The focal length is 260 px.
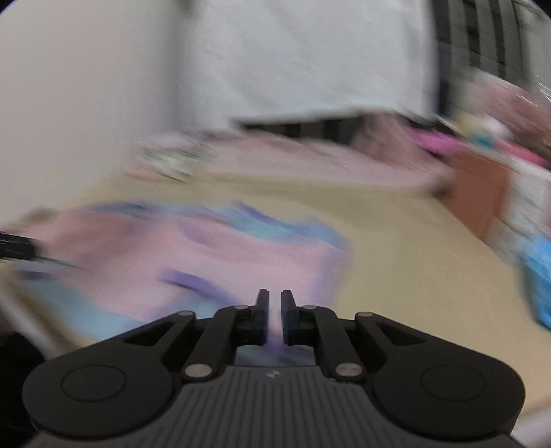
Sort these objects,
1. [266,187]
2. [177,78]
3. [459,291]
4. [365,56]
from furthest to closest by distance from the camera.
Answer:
[177,78] → [365,56] → [266,187] → [459,291]

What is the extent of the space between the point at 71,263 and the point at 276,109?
0.72 meters

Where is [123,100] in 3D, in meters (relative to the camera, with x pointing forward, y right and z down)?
(0.588, -0.455, -0.397)

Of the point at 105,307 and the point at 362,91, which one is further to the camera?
the point at 362,91

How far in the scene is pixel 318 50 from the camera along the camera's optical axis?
635mm

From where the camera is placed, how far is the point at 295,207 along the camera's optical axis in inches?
16.47

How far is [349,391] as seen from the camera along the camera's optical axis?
4.8 cm

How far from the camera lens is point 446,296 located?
21.5cm

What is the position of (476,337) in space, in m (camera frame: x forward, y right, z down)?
(0.162, 0.177, 0.092)

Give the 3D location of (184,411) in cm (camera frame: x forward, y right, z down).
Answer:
(4.1, -1.9, 3.6)

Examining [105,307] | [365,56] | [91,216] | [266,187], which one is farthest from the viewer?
[365,56]

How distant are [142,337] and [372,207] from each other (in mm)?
420

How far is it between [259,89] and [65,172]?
0.62m

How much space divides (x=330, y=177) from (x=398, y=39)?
511mm

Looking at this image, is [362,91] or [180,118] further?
[180,118]

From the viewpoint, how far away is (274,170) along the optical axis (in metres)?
0.59

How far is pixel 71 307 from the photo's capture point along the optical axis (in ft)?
0.60

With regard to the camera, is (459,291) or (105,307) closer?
(105,307)

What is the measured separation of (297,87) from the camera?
0.71m

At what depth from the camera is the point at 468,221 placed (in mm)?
375

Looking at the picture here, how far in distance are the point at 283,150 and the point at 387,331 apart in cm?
71.7

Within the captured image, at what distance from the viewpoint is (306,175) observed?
1.865ft

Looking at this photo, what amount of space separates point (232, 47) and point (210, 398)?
0.91 m
